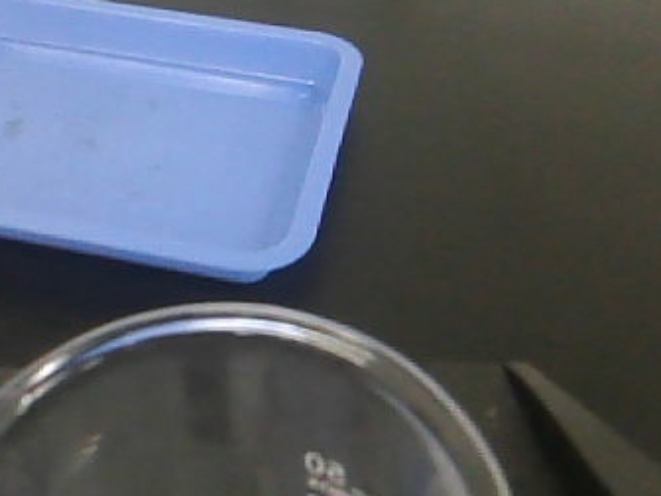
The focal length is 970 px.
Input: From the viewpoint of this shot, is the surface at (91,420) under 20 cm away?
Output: yes
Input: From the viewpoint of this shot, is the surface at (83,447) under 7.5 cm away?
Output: no
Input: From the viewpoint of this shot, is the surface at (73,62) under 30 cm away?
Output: no
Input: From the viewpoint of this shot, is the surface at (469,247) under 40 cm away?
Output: no
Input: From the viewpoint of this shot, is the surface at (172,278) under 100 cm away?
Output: yes
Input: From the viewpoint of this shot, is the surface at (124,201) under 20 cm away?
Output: no
